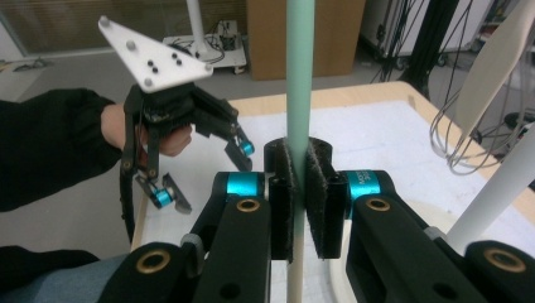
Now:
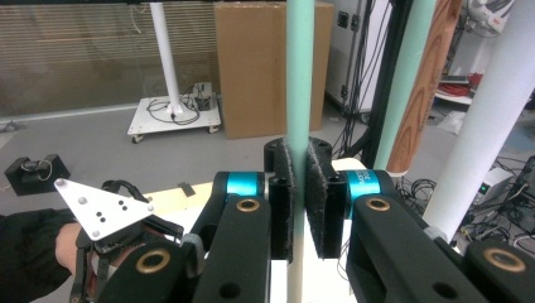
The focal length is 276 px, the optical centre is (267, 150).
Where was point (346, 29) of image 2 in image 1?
out of view
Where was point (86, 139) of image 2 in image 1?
[112, 77]
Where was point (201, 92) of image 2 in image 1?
[226, 30]
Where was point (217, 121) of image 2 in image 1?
[243, 62]
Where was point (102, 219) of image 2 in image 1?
[154, 69]
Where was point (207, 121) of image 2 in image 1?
[232, 61]
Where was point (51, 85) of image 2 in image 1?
[73, 20]
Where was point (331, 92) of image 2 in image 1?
[365, 34]
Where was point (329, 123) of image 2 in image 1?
[361, 67]
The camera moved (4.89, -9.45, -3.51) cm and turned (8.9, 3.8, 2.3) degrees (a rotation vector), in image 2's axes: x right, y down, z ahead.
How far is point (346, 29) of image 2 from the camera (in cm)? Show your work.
Same point in image 1: out of view, so can't triangulate
Depth by eye ≈ 200.4 cm
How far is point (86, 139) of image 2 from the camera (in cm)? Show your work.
Same point in image 1: (112, 77)
Lens distortion: small
Without the rotation = (112, 77) rotated by (-8.9, -3.8, -2.3) degrees = (90, 126)
Shift in y = 126 - 139 = -13 px
Pixels from centre = 126 - 150 = -24 px
Depth = (focal length × move down - pixels from centre × move ahead) / shift = (276 × (-9.45) - (-24) × (-3.51)) / (-13) = (-2608.2 - 84.24) / (-13) = -2692.44 / (-13) = 207.1 cm
